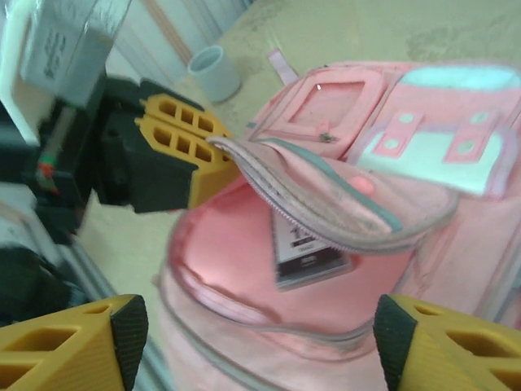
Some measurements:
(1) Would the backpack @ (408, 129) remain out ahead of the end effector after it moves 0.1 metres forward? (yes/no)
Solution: Yes
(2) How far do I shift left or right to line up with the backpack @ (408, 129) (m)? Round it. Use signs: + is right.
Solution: 0.13
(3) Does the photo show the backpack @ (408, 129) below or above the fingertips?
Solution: Above
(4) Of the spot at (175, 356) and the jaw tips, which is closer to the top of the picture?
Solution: The jaw tips
